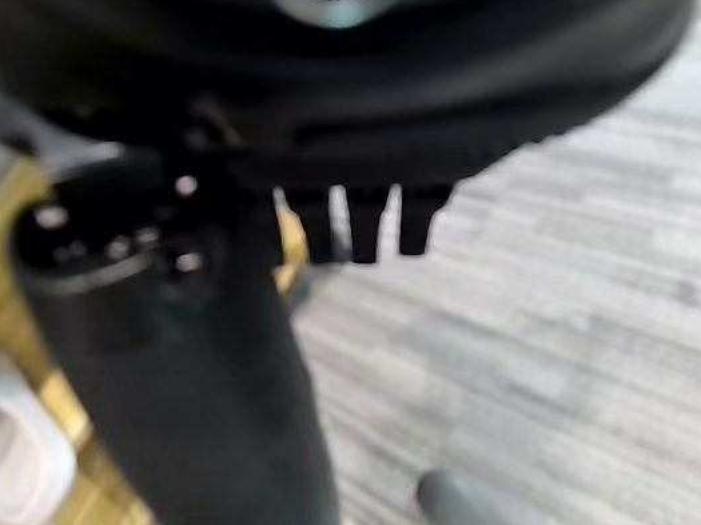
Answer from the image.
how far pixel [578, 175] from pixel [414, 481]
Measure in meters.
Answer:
About 0.533 meters.
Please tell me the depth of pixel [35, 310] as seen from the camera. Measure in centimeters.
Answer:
About 6.8 centimeters.
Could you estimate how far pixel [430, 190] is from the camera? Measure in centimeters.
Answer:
About 10.2 centimeters.
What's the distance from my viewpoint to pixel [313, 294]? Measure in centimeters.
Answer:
About 72.7 centimeters.
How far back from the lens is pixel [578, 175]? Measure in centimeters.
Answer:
About 64.8 centimeters.
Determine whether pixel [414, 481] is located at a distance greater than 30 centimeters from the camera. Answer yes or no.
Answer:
Yes.
